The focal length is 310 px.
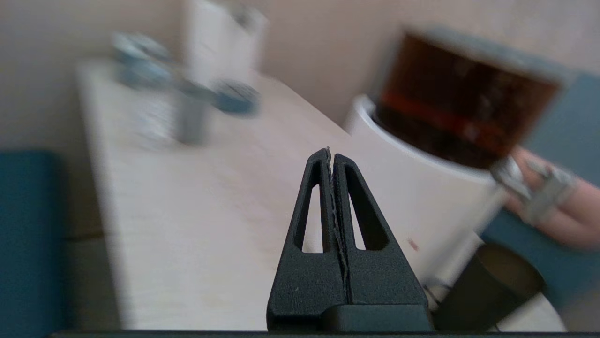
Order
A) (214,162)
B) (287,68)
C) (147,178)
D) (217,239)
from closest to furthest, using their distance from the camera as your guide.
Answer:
(217,239), (147,178), (214,162), (287,68)

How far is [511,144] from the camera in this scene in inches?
13.23

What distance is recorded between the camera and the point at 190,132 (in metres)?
0.677

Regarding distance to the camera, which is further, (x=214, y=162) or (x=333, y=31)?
(x=333, y=31)

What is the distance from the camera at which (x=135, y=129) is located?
0.682 meters

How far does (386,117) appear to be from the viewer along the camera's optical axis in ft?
1.185

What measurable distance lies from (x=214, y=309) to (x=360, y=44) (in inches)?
57.44

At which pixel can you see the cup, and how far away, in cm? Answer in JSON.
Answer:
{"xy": [487, 287], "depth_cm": 32.4}

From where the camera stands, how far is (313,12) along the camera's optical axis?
4.301 feet

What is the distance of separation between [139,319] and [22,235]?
0.652m

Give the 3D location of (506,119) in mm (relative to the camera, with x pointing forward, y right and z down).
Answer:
(315, 213, -55)

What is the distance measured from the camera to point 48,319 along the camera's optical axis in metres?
0.604

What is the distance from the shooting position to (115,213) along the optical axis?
0.471 m

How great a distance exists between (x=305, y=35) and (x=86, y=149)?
3.300 feet

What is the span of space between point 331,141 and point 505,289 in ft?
2.208

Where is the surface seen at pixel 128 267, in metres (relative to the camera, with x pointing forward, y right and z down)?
(0.400, -0.229, 0.127)

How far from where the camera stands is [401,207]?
0.352 metres
